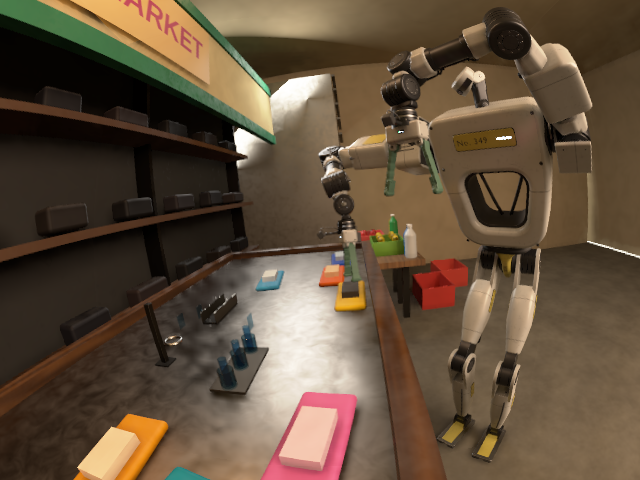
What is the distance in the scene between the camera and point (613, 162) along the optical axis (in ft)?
9.52

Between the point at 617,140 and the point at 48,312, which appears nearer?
the point at 48,312

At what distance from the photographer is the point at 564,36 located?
2122 millimetres

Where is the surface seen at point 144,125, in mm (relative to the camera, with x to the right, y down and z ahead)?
(-995, -649, 1337)

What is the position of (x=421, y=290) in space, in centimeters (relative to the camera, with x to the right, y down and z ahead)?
(99.1, 49.3, 267.0)

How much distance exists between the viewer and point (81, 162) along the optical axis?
1099 millimetres

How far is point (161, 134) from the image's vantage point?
144.3 cm

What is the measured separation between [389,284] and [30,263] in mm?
3497

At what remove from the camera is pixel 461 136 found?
2.630ft

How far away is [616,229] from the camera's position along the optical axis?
9.971ft

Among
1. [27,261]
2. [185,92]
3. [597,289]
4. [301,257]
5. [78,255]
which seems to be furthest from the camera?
[597,289]

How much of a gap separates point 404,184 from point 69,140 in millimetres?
3956

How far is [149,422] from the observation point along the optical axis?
0.41 meters

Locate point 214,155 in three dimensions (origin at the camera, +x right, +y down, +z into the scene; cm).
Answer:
(-95.2, -76.2, 240.9)

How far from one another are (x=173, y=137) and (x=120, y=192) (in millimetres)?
475

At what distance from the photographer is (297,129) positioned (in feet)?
10.84

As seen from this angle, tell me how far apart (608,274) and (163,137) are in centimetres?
480.6

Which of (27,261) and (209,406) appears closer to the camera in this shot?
(209,406)

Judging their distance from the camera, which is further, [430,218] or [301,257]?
[430,218]

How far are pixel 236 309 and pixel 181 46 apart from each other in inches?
56.95

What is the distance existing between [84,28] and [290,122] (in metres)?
2.84

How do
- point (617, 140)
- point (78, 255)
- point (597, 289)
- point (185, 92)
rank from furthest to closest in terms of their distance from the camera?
point (617, 140) > point (597, 289) > point (185, 92) > point (78, 255)

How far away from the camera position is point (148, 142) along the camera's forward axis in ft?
4.88
